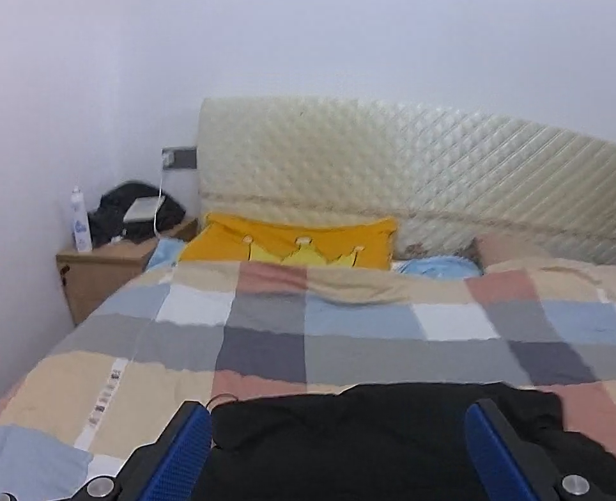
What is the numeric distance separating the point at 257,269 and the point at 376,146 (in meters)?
0.561

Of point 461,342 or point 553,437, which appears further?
point 461,342

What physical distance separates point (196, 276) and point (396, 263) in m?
0.607

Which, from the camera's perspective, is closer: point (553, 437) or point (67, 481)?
point (553, 437)

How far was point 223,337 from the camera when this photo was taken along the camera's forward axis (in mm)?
814

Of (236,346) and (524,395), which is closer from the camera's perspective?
(524,395)

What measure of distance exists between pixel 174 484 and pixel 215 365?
0.679m

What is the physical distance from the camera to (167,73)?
4.546ft

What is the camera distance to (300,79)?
130.3 centimetres

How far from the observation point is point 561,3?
1006 millimetres

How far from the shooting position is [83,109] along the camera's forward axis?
1302mm

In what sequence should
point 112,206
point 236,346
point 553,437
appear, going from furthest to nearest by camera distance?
point 112,206
point 236,346
point 553,437

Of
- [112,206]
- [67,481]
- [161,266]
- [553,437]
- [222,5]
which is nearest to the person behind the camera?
[553,437]

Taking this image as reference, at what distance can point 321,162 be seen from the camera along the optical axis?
4.218 ft

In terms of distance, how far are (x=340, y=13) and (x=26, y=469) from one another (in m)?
1.500

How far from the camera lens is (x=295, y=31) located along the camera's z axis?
4.098 ft

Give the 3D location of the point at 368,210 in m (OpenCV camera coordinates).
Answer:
(0.200, -0.134, 1.298)

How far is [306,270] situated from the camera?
3.345 ft

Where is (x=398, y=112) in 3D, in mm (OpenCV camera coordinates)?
(284, -455, 1200)

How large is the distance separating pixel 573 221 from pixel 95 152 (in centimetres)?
185.0

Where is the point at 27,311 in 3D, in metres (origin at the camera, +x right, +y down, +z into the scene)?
(-0.981, 0.177, 1.098)

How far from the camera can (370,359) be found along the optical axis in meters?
0.754

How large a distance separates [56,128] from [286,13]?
3.010ft
